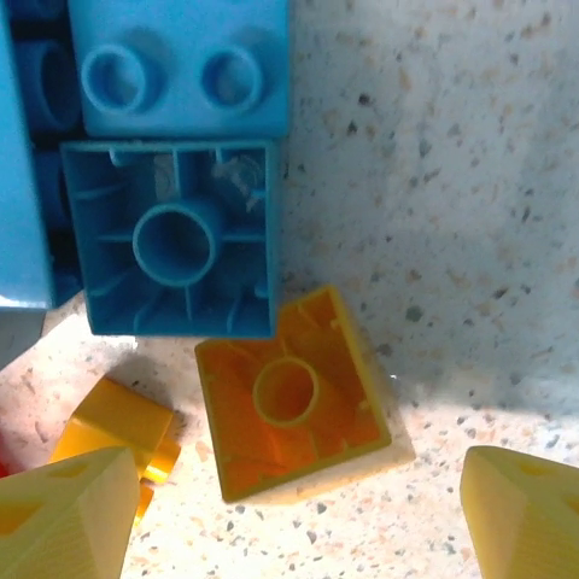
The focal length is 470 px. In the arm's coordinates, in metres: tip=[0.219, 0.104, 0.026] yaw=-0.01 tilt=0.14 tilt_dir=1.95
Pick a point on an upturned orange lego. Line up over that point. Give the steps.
Upturned orange lego: at (290, 392)
Spot straight below the gripper: (298, 469)
Offset right in the image ≈ -0.002 m
Offset up in the image ≈ 0.014 m
Image right, in the arm's axes = (cos(yaw), sin(yaw)) = (cos(-0.01), sin(-0.01)) = (1.000, -0.010)
Image up, in the arm's axes = (-sin(yaw), cos(yaw)) = (0.010, 1.000)
Move = offset right · image right + offset up · image up = -0.002 · (1.000, -0.010) + 0.014 · (0.010, 1.000) = (-0.002, 0.014) m
Target = tip + move = (0.219, 0.104) + (-0.002, 0.014) = (0.217, 0.118) m
Length of the move = √((-0.002)² + 0.014²) = 0.014 m
Lined up before moving (within 0.02 m)? 0.014 < 0.02, so yes
